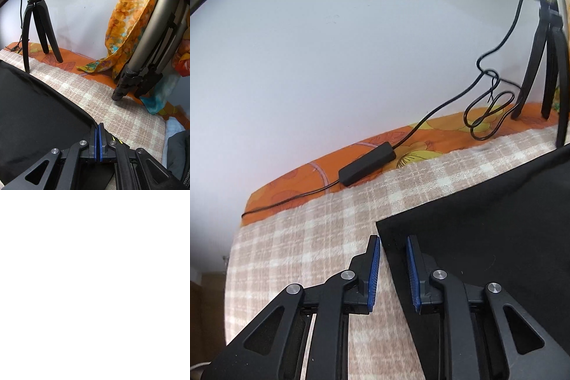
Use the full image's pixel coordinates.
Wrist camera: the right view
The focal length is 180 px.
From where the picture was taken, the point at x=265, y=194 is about 25.9 centimetres away.
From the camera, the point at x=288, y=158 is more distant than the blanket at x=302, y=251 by 7.6 centimetres.
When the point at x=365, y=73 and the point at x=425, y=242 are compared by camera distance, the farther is the point at x=365, y=73.
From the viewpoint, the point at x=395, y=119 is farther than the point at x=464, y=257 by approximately 11.6 centimetres.
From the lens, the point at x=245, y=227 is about 23.0 centimetres away.
